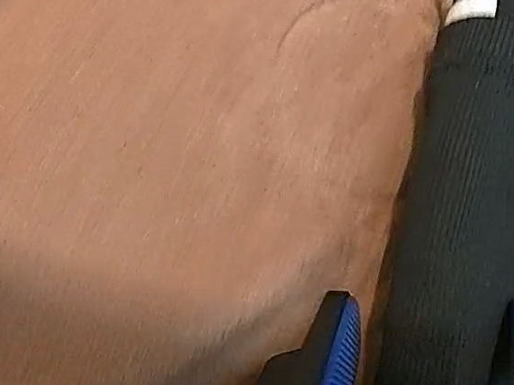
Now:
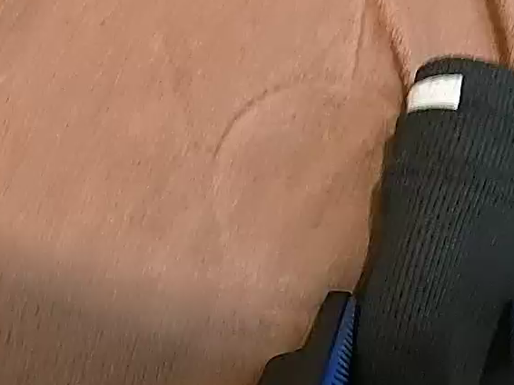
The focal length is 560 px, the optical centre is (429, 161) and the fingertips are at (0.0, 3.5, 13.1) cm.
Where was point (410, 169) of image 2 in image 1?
[454, 64]
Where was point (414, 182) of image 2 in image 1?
[457, 75]
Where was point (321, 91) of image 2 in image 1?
[370, 6]
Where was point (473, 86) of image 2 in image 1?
[507, 1]
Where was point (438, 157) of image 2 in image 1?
[478, 55]
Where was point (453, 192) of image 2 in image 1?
[493, 82]
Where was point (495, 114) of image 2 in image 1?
out of view
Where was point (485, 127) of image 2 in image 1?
out of view
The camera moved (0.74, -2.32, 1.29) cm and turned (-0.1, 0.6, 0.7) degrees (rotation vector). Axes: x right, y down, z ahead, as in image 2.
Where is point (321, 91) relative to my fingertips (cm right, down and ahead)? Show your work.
In image 1: (370, 6)
Lens distortion: small
Without the rotation = (370, 6) rotated by (0.1, -0.6, -0.7) degrees = (362, 6)
Parallax in y = 6 - 91 = -85 px
Pixels from centre = 6 - 161 = -155 px
Depth = (focal length * move down - pixels from centre * move ahead) / parallax = (560 * (-2.32) - (-155) * 1.29) / (-85) = (-1299.2 - (-199.95)) / (-85) = -1099.25 / (-85) = 12.9 cm
Right of the camera = (x - centre x) * depth / focal length = (321 - 429) * 12.9 / 560 = -2.5 cm
Down from the camera = (y - centre y) * depth / focal length = (91 - 161) * 12.9 / 560 = -1.6 cm
Offset = (right, down, depth) - fingertips = (-2.5, -1.6, 12.9) - (0.0, 3.5, 13.1) = (-2.5, -5.1, -0.2) cm
Would the fingertips close on that exact spot? no
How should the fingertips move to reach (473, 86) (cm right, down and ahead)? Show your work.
In image 1: (507, 1)
Lens distortion: small
Without the rotation = (507, 1) rotated by (0.1, -0.6, -0.7) degrees = (499, -1)
Parallax in y = -1 - 86 = -87 px
Pixels from centre = -1 - 161 = -162 px
Depth = (focal length * move down - pixels from centre * move ahead) / parallax = (560 * (-2.32) - (-162) * 1.29) / (-87) = (-1299.2 - (-208.98)) / (-87) = -1090.22 / (-87) = 12.5 cm
Right of the camera = (x - centre x) * depth / focal length = (473 - 429) * 12.5 / 560 = 1.0 cm
Down from the camera = (y - centre y) * depth / focal length = (86 - 161) * 12.5 / 560 = -1.7 cm
Offset = (right, down, depth) - fingertips = (1.0, -1.7, 12.5) - (0.0, 3.5, 13.1) = (1.0, -5.2, -0.6) cm
Would the fingertips close on that exact spot? no
